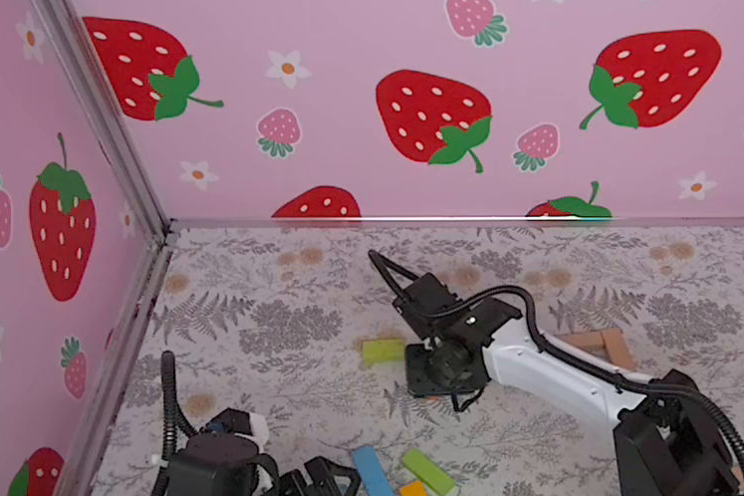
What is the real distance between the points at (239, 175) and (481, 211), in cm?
40.7
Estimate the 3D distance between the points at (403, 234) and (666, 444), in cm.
66.2
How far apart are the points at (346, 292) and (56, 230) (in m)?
0.41
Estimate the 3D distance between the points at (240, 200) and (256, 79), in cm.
25.1
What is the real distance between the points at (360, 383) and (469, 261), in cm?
28.4
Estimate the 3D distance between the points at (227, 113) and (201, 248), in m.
0.24
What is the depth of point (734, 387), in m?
1.03
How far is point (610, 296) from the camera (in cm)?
113.8
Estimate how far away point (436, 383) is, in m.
0.92
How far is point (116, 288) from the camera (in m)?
1.19
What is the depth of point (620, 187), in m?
1.22
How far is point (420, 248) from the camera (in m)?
1.20
